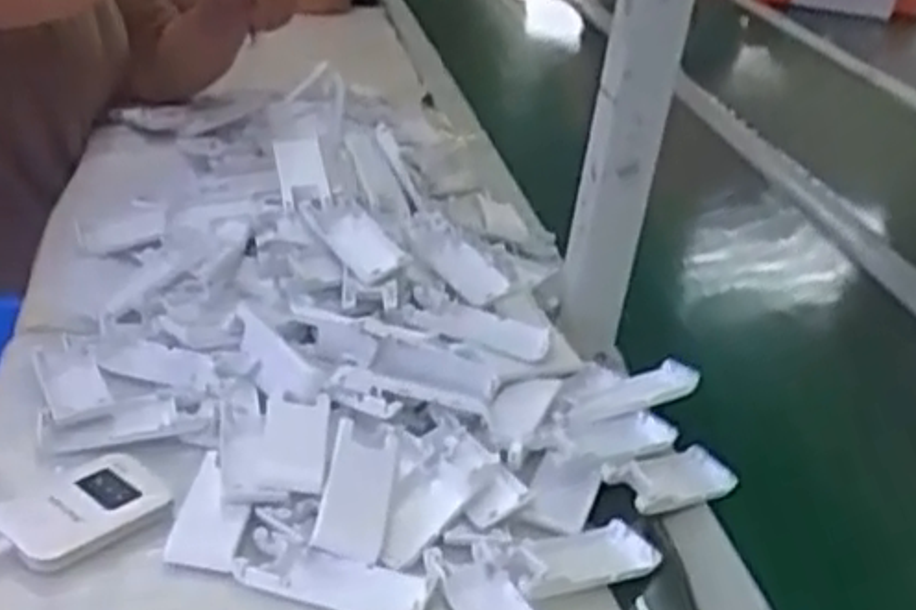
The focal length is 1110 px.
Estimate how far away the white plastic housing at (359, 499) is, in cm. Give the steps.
Endpoints: (386, 430), (354, 561)
Physical size ~ 7.7 cm
Apparent size = sqrt((386 - 354)**2 + (561 - 430)**2) = 135 px
Distance from the camera = focal length * physical size / apparent size = 1110 * 7.7 / 135 = 63.3 cm
